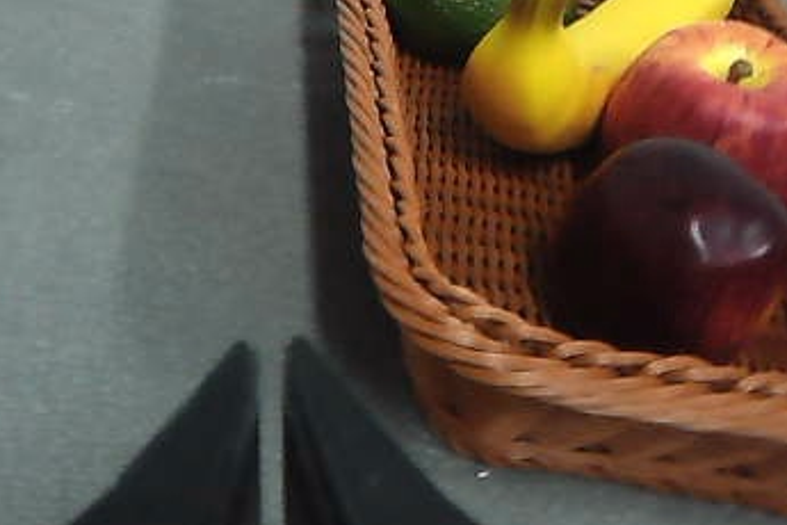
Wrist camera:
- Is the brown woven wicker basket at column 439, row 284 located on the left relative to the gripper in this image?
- no
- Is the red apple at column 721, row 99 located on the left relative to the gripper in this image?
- no
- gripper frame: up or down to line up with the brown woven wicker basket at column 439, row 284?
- It's down.
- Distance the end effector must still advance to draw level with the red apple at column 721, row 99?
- Close to 20.4 cm.
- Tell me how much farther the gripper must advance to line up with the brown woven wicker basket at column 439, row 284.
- Something like 9.8 cm.
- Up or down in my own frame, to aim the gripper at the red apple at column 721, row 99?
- Shift down.
